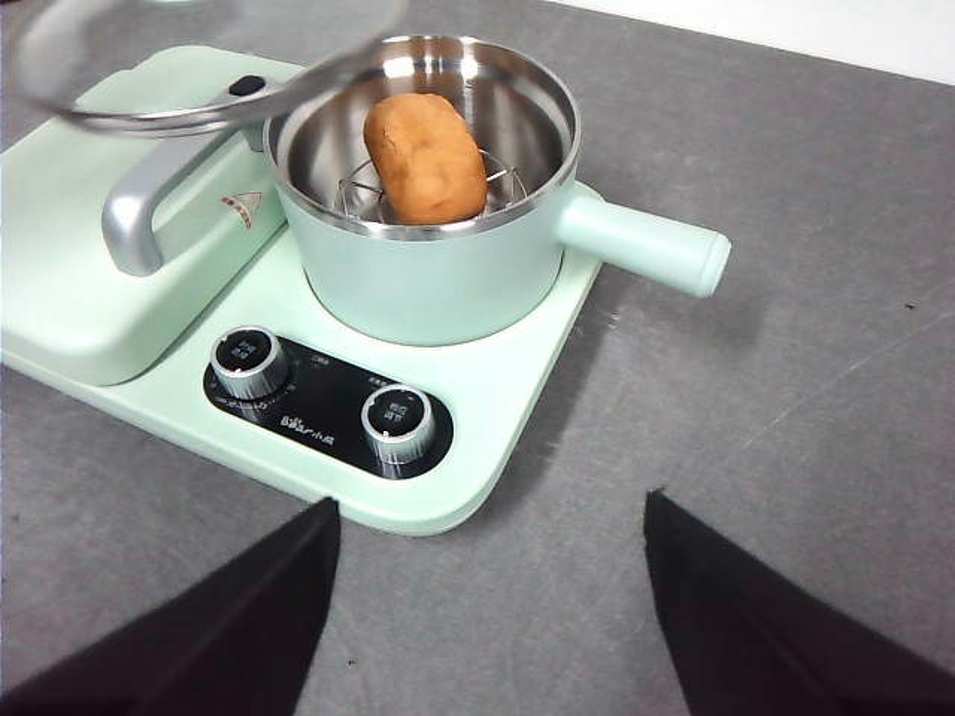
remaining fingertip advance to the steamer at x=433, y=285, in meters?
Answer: I'd say 0.207 meters.
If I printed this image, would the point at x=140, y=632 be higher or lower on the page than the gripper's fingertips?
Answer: In the image, the point at x=140, y=632 appears lower than the gripper's fingertips.
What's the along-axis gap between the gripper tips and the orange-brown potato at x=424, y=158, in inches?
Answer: About 9.3 inches, forward only.
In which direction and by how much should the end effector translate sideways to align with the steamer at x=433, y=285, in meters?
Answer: Roughly 0.027 meters left for the steamer at x=433, y=285.
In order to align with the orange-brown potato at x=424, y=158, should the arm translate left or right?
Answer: From what I can see, left.
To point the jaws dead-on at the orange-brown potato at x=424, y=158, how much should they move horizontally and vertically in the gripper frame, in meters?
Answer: It's 0.032 meters left and 0.043 meters up in the gripper's frame.
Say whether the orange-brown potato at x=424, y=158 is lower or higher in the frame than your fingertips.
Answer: The orange-brown potato at x=424, y=158 is higher in the frame.
